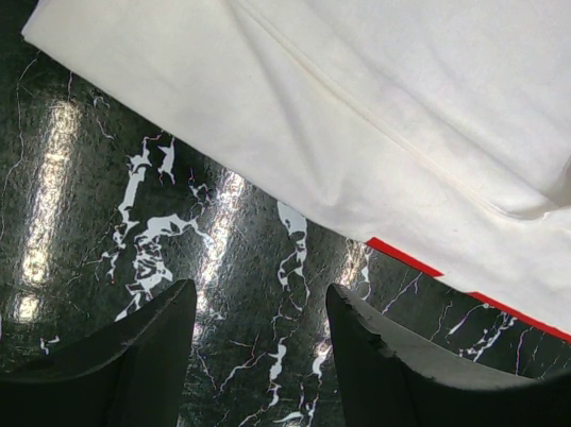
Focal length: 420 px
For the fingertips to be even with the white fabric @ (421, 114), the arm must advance 15.4 centimeters.
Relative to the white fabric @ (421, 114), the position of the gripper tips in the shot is lower.
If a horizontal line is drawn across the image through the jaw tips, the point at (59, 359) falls below it.
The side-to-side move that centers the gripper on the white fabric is 10.2 centimeters to the right.
